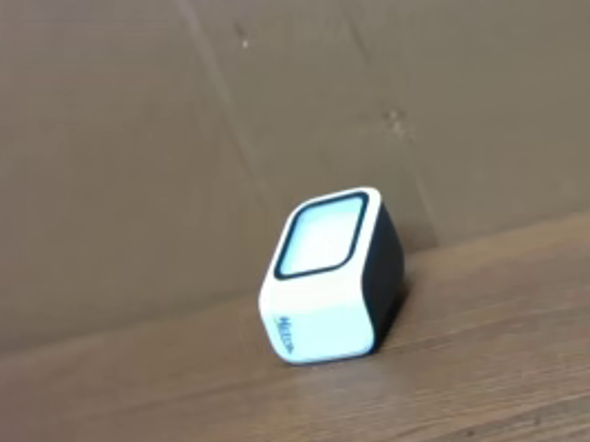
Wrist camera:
- Estimate the camera's range to point x=169, y=202. Measure in millimetres. Format: JSON
- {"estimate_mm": 748}
- I want to know how far point x=5, y=222 is from the camera. Measure in millimetres. Format: JSON
- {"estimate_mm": 838}
- From the camera's point of view, is point x=233, y=257 more than 1000 mm away? Format: JSON
- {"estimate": false}
- Tell me the distance from the camera to point x=222, y=197. Measure in millimetres. Format: JSON
- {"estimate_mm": 724}
- closest to cam between point x=336, y=230 and point x=199, y=281? Format: JSON
- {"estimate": "point x=336, y=230"}
- Depth of point x=118, y=74 from the viewer? Measure in millimetres. Format: JSON
- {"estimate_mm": 707}
